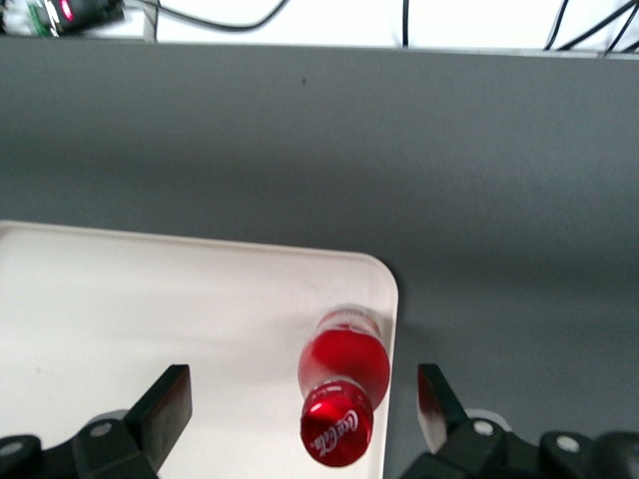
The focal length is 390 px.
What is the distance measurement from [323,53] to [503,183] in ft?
0.636

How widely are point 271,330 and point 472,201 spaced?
204 mm

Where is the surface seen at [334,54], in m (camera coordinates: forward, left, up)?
(0.341, -0.010, 0.166)

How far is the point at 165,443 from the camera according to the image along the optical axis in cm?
11.7

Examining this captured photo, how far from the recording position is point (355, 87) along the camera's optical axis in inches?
13.31

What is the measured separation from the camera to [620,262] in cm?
31.6

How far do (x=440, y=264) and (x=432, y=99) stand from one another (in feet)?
0.473

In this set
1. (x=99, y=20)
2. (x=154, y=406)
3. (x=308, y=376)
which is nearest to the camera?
(x=154, y=406)

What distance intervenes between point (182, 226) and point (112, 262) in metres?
0.071

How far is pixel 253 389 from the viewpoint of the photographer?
324 millimetres

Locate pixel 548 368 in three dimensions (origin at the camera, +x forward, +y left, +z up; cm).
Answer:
(31.4, -18.5, -10.6)

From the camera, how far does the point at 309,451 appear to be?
0.170 meters

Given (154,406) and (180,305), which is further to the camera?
(180,305)

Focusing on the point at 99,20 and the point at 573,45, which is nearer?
the point at 573,45

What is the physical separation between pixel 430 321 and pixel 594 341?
0.134 meters

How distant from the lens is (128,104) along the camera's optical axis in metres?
0.348

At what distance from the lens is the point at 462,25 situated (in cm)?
33.6

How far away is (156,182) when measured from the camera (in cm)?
34.2

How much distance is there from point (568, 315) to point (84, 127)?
454 millimetres

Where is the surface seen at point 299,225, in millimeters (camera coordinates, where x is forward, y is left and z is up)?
(333, 22, 13)

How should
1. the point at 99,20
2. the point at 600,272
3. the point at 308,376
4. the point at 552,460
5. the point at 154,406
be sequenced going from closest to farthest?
the point at 552,460
the point at 154,406
the point at 308,376
the point at 600,272
the point at 99,20

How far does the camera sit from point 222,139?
0.341 m

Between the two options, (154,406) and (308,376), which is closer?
(154,406)
